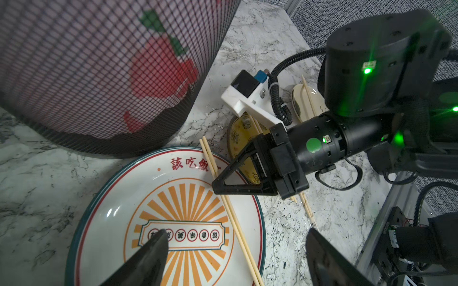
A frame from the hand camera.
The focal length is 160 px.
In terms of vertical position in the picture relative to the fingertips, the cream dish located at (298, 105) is further up.
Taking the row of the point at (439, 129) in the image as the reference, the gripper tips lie below it.
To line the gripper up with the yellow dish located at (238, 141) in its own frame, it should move 0.7 cm to the right and 2.9 cm down.
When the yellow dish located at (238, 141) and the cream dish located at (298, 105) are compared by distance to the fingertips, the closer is the yellow dish.
